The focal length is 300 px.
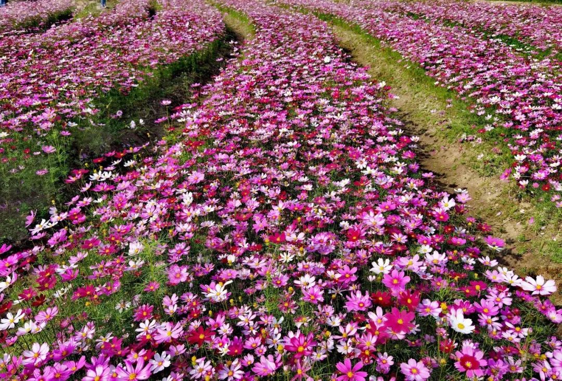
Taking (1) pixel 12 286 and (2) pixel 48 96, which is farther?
(2) pixel 48 96

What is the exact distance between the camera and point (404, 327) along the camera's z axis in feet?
6.56

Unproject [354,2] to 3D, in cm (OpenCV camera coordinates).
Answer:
(561, -1437, 2317)

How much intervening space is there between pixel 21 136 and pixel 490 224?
325 inches

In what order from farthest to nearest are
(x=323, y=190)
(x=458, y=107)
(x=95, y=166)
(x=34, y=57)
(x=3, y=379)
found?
1. (x=34, y=57)
2. (x=458, y=107)
3. (x=95, y=166)
4. (x=323, y=190)
5. (x=3, y=379)

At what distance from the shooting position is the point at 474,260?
132 inches

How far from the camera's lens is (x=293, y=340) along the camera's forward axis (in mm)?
2242

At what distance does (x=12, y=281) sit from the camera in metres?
2.56

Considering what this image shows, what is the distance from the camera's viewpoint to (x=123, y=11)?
18.5 m

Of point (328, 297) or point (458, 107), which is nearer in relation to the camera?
point (328, 297)

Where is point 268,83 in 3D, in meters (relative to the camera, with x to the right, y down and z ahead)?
(-0.34, -2.95, 8.35)

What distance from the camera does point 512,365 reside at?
89.2 inches

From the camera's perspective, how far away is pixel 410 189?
4523mm

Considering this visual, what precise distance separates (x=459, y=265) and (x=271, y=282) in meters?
2.20

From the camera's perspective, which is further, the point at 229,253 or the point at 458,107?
the point at 458,107

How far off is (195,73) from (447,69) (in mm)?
8015

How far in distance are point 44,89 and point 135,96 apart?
196cm

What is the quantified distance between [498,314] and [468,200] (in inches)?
95.5

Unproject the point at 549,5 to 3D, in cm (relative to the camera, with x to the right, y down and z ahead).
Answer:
(1770, -1219, 1994)

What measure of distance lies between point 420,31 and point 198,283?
1375 cm

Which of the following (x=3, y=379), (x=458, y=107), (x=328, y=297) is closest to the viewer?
(x=3, y=379)

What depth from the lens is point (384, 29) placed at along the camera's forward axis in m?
13.6

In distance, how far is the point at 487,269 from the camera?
351 cm
